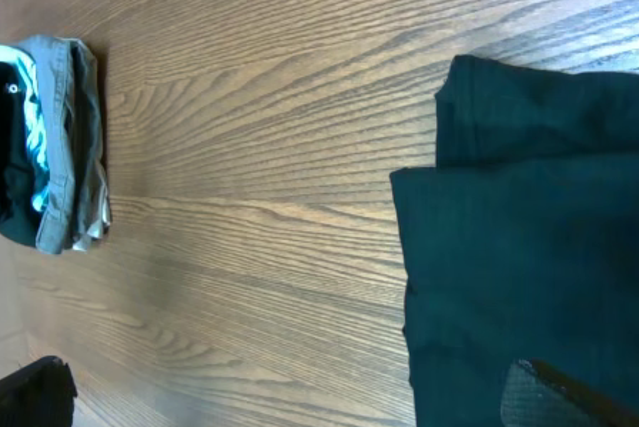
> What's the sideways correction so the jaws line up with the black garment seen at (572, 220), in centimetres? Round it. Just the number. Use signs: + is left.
-13
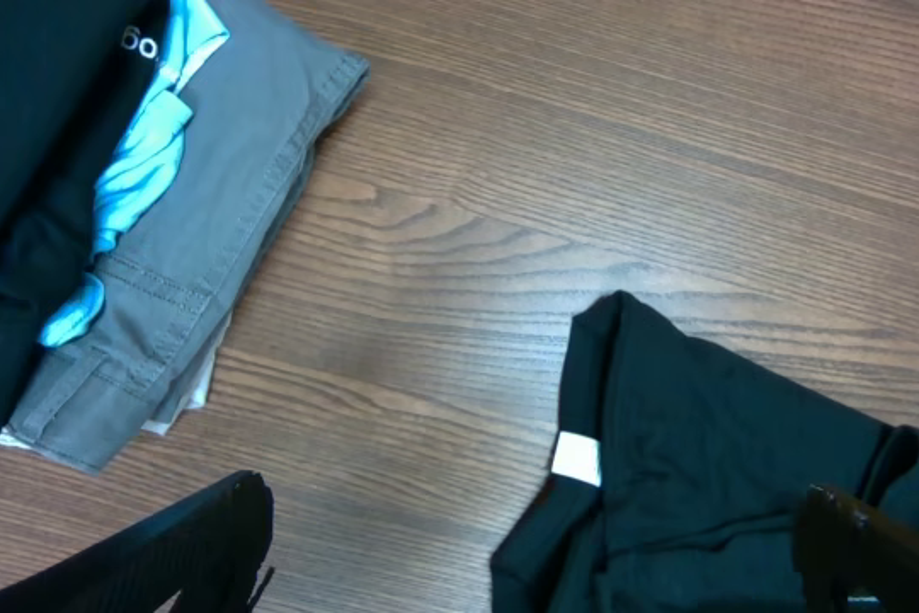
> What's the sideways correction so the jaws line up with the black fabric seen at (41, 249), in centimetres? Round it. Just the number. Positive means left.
+22
